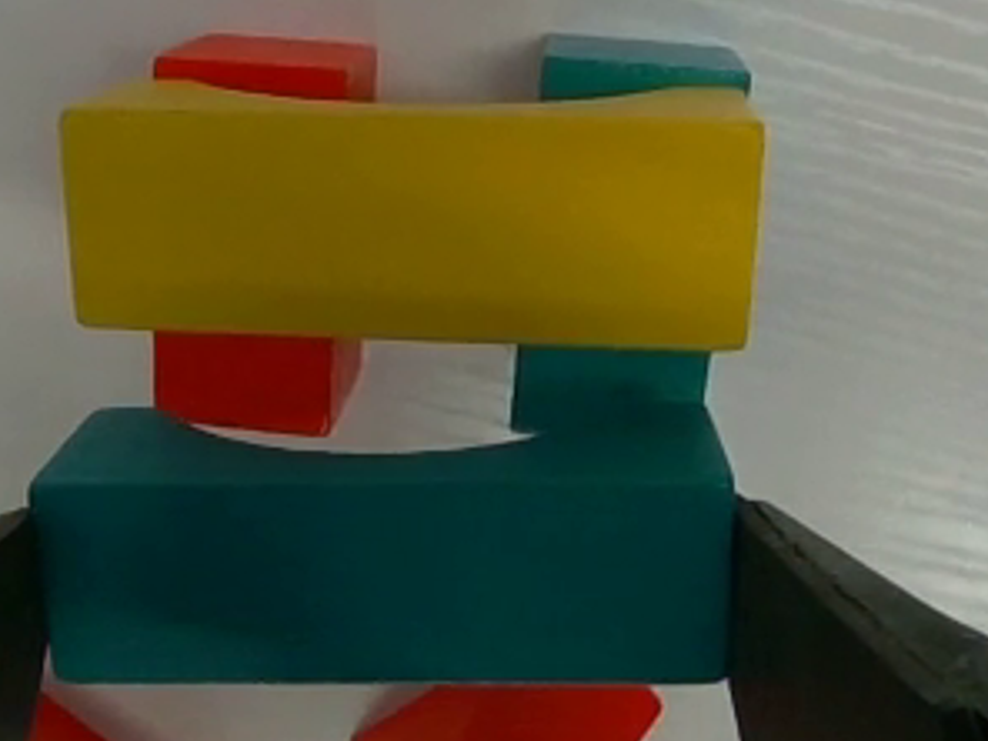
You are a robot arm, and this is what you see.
Operator: If the hand sits mid-frame, which side of it, right or left, has more room to spare because of the yellow block at pixel (228, 215)?
a) right
b) left
Robot: a
Operator: Suppose the teal block at pixel (562, 555) and the yellow block at pixel (228, 215) swapped spots. In the image, which side of the yellow block at pixel (228, 215) would the teal block at pixel (562, 555) then be on: right or left?
a) right
b) left
Robot: b
Operator: With y pointing up, when moving the mouse from the teal block at pixel (562, 555) to the yellow block at pixel (228, 215), is the vertical offset positive or negative?
a) positive
b) negative
Robot: a
